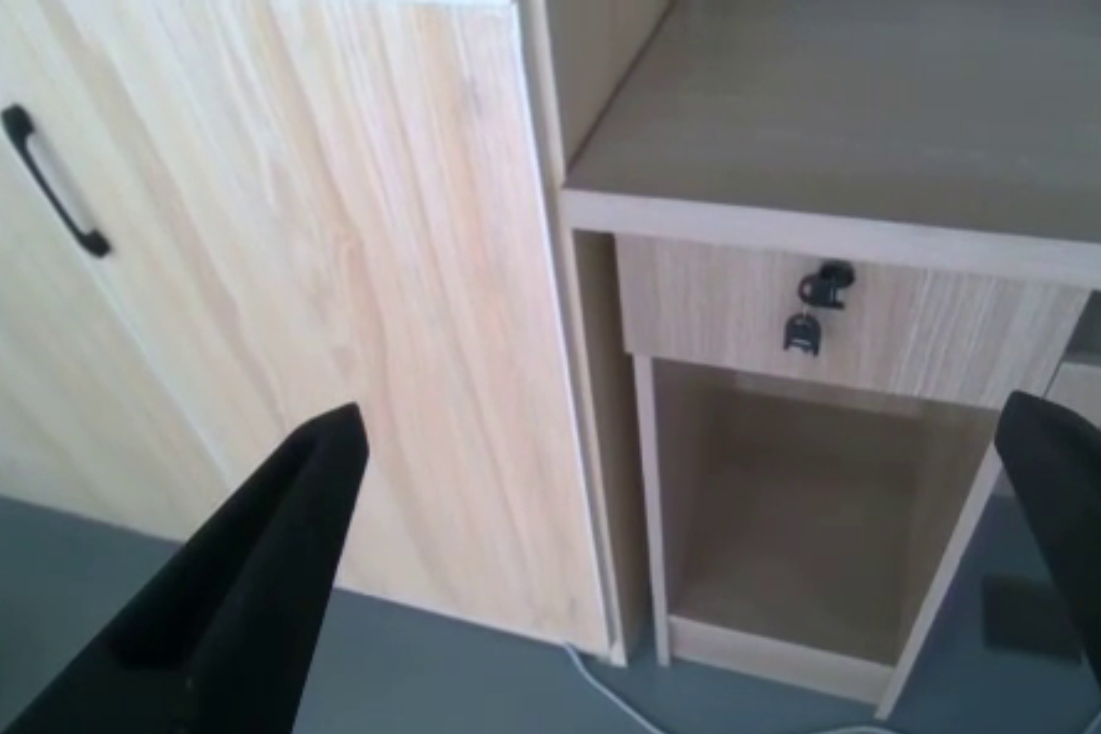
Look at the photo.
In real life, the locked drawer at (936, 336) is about 11.3 in long.
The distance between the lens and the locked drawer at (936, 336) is 21.0 in.
